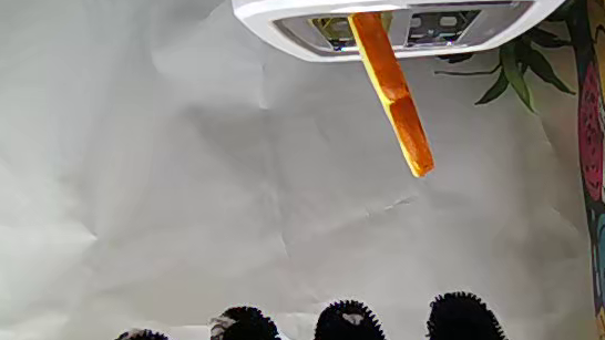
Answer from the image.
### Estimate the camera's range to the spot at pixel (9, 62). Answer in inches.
Roughly 30.9 inches

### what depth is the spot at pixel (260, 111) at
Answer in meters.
Roughly 0.963 meters

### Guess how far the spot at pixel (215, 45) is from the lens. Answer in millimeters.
Roughly 949 millimeters

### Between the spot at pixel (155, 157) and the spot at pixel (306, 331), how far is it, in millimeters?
Roughly 332 millimeters

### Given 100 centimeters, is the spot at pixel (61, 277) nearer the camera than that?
Yep

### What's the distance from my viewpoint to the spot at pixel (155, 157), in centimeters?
Roughly 90.8 centimeters

